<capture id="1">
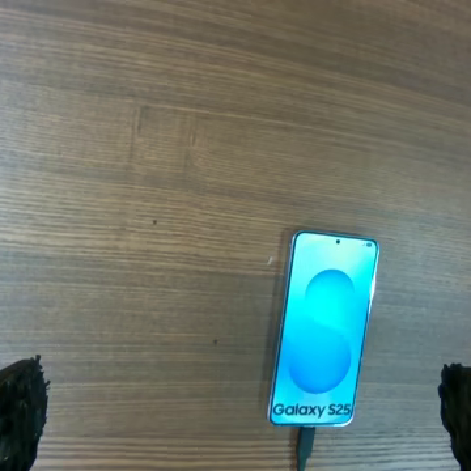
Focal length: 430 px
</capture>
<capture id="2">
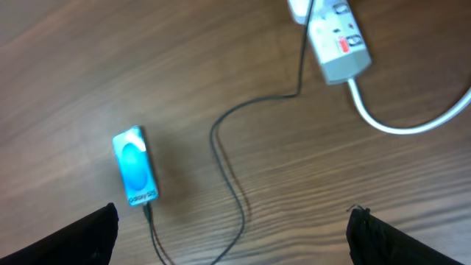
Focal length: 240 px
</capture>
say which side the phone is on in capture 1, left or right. right
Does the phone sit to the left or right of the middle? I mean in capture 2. left
